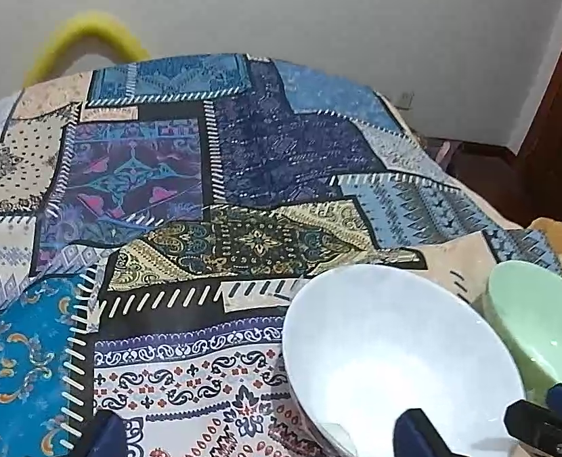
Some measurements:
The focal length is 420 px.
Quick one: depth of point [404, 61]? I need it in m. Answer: 1.581m.
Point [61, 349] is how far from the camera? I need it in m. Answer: 0.222m.
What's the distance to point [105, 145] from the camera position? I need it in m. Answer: 0.517m.
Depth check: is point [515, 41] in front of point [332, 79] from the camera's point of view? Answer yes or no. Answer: No.
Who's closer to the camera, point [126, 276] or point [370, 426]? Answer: Point [370, 426].
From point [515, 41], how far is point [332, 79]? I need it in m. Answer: 1.564m.
